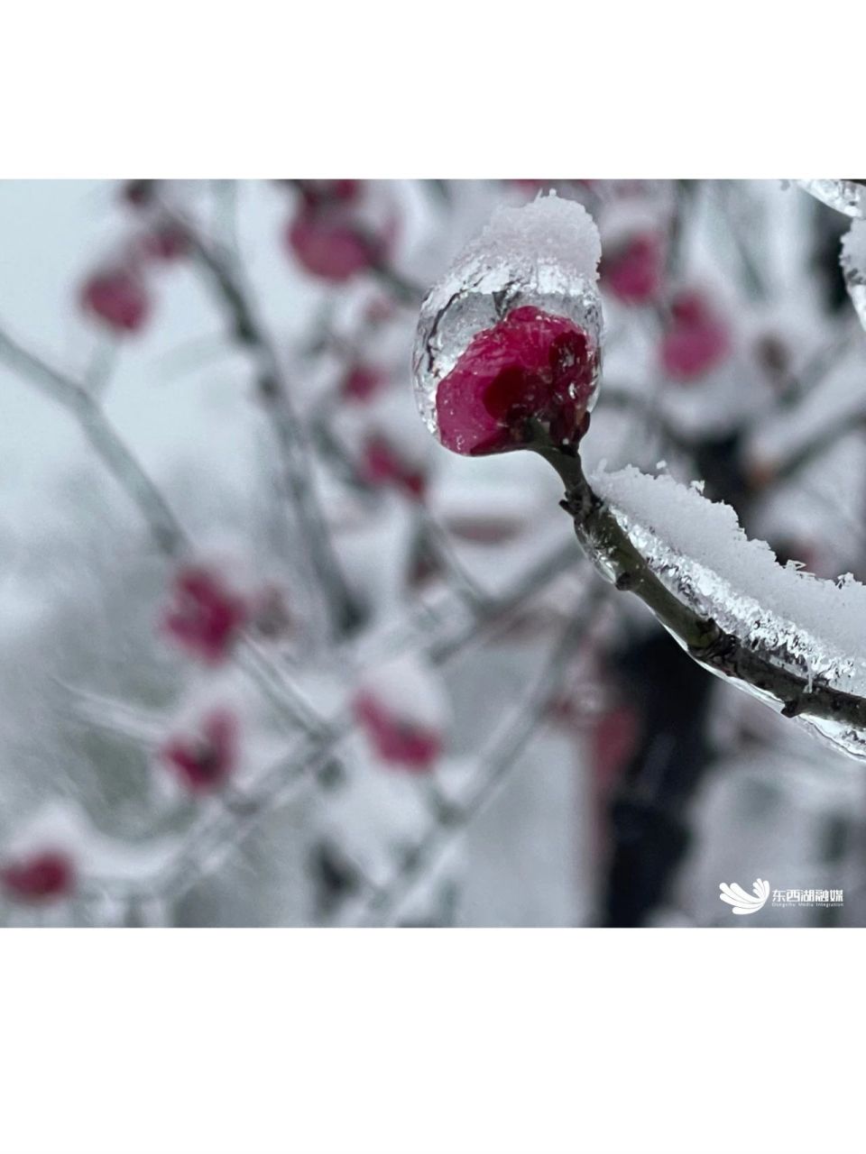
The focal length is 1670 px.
is the blurred branch located at (314, 755) closer than 200 millimetres to the camera
Answer:
no
Distance of the frozen branch located at (281, 431) from the lens?
Answer:
about 249 millimetres
Straight-line distance, the blurred branch located at (314, 755) to the frozen branch located at (281, 431)?
Answer:
about 49 millimetres
Work out how far point (91, 662) is from the camera's viewpoint.
Answer:
about 249 millimetres
Distance of point (658, 703) from the lens?
Answer:
about 249 millimetres
distance camera point (717, 386)
Answer:
about 250 millimetres
